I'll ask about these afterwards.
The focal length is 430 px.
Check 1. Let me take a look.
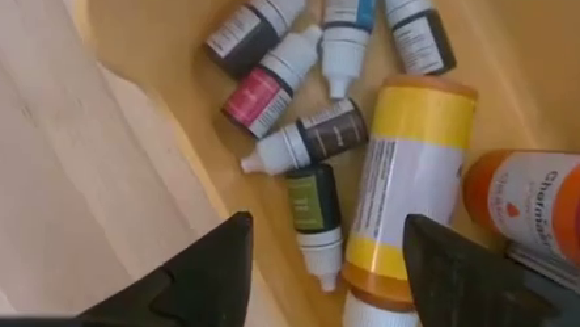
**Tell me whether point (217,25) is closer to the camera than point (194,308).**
No

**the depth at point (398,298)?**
Roughly 14.2 cm from the viewpoint.

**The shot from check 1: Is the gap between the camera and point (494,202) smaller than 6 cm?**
No

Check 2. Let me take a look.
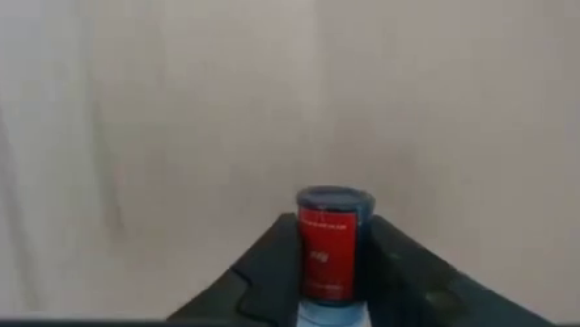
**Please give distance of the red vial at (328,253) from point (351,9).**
I'd say 7.4 cm.

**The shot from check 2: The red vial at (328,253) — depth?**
It's about 9.0 cm away.

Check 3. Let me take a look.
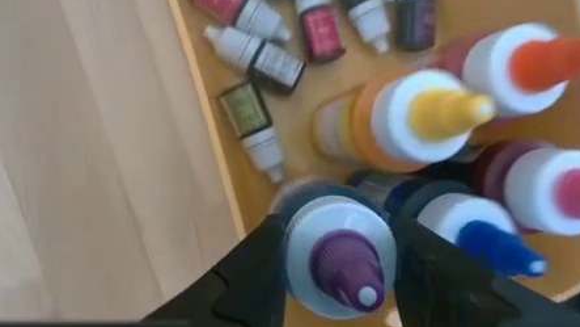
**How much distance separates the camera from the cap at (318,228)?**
Depth: 9.7 cm.

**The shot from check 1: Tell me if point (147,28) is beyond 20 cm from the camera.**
No

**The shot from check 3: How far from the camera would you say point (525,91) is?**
The camera is 12.7 cm from point (525,91).

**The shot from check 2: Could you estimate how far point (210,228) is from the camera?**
13.0 cm from the camera.

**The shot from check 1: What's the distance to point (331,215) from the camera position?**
Somewhere near 15.9 cm.

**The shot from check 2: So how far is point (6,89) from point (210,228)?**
roughly 6.9 cm

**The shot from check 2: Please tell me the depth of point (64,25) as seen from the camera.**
About 11.8 cm from the camera.

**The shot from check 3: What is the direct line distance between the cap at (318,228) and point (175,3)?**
It comes to 10.7 cm.

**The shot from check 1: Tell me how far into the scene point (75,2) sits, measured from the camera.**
9.5 cm, roughly.

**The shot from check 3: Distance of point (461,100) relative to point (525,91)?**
Roughly 3.7 cm in a straight line.

